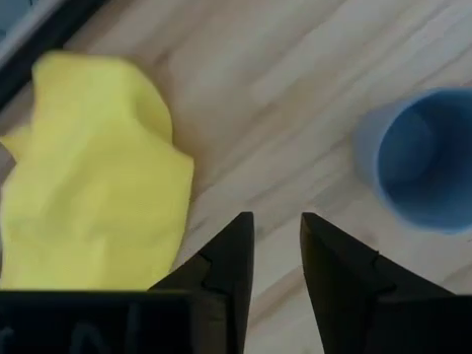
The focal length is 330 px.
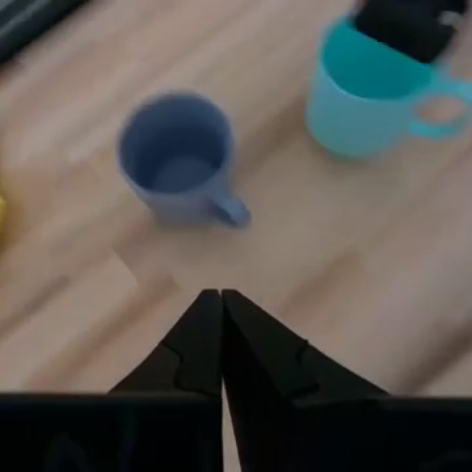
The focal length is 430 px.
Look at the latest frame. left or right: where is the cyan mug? right
